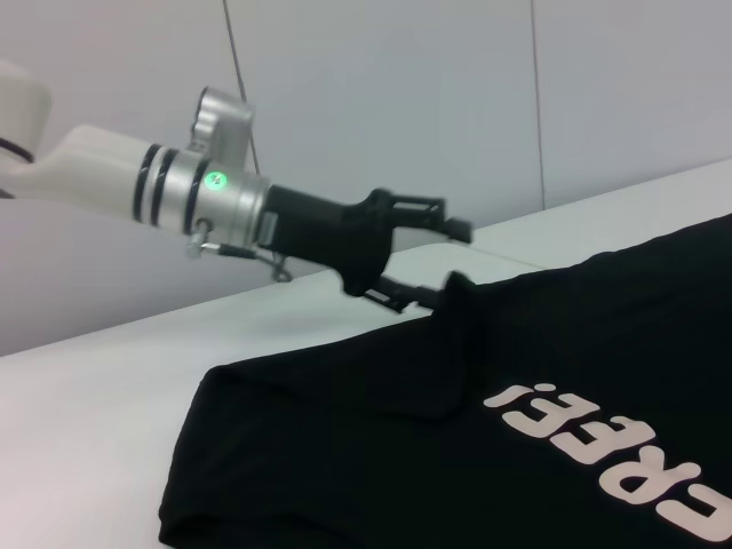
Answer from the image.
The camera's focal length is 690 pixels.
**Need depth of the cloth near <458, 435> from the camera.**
41.1 centimetres

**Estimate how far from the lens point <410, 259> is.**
82.6 centimetres

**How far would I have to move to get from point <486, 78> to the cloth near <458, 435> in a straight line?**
61.9 centimetres

